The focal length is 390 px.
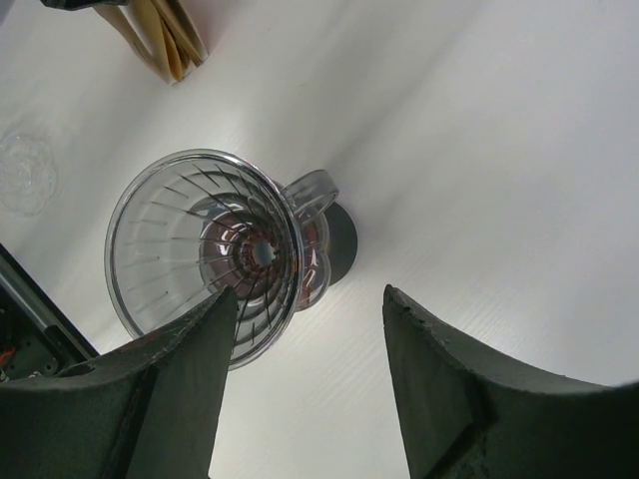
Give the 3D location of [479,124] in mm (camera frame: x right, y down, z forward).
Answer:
(140, -104, 340)

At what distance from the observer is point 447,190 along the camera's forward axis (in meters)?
0.349

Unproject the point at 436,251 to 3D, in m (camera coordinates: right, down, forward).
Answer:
(0.106, 0.008, 0.353)

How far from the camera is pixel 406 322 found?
0.364 feet

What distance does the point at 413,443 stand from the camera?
0.104 meters

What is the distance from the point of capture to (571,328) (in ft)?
1.073

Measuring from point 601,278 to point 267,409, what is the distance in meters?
0.331

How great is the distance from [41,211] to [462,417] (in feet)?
1.781

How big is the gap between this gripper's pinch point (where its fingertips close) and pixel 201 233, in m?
0.102

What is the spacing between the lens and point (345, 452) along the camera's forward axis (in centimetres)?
38.2

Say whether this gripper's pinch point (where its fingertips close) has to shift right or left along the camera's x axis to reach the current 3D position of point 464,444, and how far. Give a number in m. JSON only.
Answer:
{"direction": "right", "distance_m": 0.030}

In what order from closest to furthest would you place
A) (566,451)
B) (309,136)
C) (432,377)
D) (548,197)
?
1. (566,451)
2. (432,377)
3. (548,197)
4. (309,136)

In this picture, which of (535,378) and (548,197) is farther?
(548,197)

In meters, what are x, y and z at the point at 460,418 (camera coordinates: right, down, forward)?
(0.026, 0.032, 0.072)

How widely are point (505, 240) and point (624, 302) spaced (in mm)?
104

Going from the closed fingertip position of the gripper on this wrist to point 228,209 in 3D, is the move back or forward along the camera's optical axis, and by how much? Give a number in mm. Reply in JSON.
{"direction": "forward", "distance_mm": 68}

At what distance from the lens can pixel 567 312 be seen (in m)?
0.327

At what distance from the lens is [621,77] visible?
0.312 m

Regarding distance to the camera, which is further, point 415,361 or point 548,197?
point 548,197

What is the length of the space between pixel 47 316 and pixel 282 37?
42.4 centimetres

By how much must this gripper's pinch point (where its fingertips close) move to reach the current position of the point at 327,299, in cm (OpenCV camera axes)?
(1.2, 3.5, 23.2)

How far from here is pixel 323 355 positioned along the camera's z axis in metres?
0.384

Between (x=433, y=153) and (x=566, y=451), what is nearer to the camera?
(x=566, y=451)

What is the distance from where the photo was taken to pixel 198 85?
409mm

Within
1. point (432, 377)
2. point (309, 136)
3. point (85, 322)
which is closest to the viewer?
point (432, 377)

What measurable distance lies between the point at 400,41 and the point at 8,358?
572 millimetres

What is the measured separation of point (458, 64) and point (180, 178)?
0.273m
